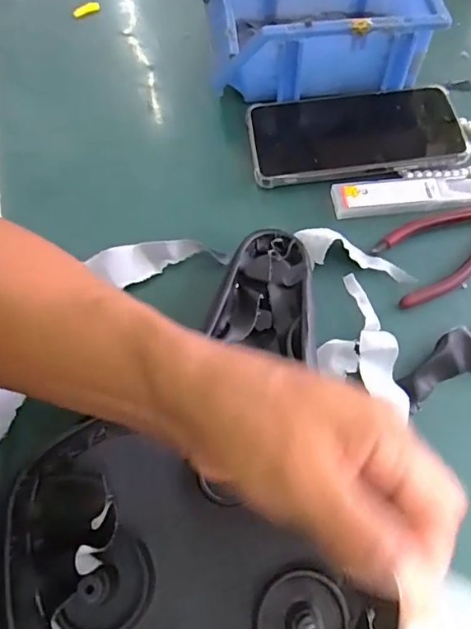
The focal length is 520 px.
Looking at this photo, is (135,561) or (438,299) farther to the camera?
(438,299)

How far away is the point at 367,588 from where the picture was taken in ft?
0.547

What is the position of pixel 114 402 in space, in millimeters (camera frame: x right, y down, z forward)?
(-49, 35, 229)

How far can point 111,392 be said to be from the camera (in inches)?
8.90

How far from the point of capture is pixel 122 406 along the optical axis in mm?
230

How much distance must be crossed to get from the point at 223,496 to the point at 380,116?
13.41 inches

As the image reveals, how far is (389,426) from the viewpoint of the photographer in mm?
191

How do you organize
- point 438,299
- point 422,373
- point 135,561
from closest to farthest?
point 135,561 → point 422,373 → point 438,299

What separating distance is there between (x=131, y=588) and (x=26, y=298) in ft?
0.440

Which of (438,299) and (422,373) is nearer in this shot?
(422,373)

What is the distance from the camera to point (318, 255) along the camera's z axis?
1.143ft

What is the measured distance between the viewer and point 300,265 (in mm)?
316

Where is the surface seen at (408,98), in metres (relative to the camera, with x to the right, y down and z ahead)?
(0.149, -0.186, 0.416)

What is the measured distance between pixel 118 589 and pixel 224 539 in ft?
0.161

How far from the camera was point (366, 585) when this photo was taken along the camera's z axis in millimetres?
167

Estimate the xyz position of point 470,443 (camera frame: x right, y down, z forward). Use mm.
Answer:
(144, 76, 315)

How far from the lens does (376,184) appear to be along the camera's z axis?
372mm

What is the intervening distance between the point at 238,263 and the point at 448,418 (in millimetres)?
160

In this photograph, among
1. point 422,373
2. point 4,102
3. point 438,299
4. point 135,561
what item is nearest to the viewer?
point 135,561

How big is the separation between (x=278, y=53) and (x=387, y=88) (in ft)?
0.325

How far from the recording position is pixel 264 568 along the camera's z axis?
25.8cm

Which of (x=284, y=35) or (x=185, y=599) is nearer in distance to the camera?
(x=185, y=599)

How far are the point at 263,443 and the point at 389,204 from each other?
0.815 feet
